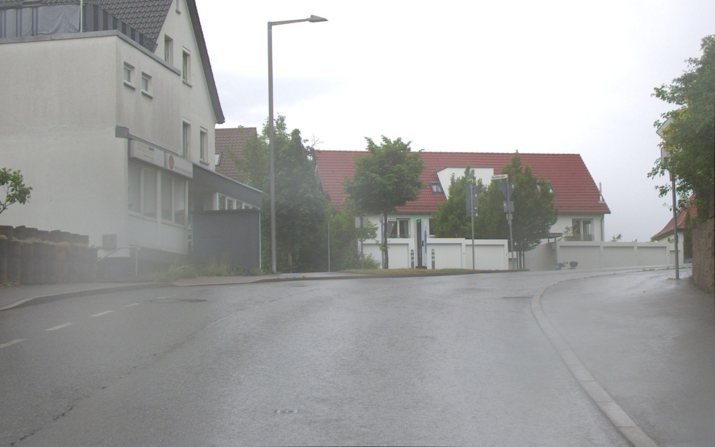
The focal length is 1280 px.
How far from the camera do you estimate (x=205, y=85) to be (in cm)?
4784

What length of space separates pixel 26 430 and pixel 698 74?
20.1 meters

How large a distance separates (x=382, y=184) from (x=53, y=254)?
2098 centimetres

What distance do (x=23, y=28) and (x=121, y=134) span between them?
492 centimetres

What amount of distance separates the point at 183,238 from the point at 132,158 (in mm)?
4494

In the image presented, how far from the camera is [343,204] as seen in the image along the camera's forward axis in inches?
2888

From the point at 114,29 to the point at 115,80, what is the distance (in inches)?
58.4

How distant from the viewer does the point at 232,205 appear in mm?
40460

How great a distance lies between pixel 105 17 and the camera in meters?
37.4

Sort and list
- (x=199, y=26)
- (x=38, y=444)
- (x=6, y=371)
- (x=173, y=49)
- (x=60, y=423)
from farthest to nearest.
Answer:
(x=199, y=26) → (x=173, y=49) → (x=6, y=371) → (x=60, y=423) → (x=38, y=444)

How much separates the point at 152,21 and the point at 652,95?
23569 mm

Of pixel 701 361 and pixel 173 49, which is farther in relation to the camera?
pixel 173 49

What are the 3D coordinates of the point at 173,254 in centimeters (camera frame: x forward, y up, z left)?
(3845, -108, 548)

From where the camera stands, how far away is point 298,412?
9.00 metres

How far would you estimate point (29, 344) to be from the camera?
1305 cm

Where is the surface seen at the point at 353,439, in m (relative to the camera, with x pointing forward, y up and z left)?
(8.09, -1.39, 0.01)

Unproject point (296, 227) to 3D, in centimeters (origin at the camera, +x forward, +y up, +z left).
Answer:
(6157, -41, 283)

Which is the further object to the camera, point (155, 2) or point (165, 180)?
point (155, 2)

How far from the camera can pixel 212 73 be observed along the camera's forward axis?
48.8 meters

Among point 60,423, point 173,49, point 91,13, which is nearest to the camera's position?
point 60,423

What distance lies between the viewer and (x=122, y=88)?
36.1 meters

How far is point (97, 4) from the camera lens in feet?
123

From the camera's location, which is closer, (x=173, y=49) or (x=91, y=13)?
(x=91, y=13)
